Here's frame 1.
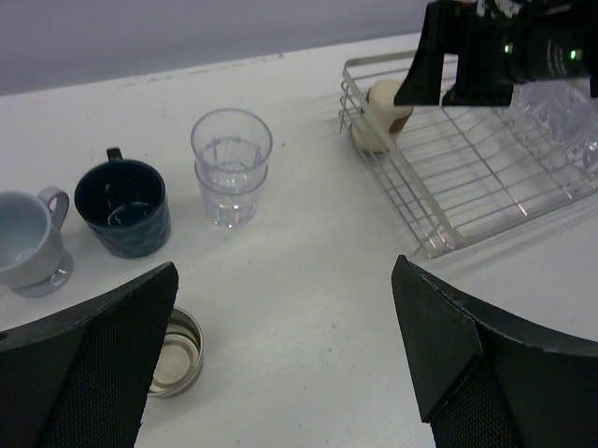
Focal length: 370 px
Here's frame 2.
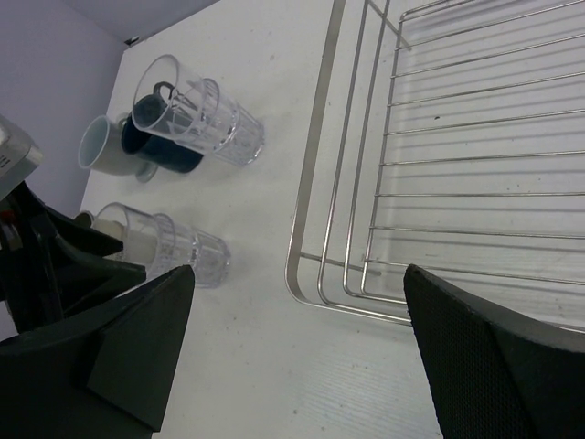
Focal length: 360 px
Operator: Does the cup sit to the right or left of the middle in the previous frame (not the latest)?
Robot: left
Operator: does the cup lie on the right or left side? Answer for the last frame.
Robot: left
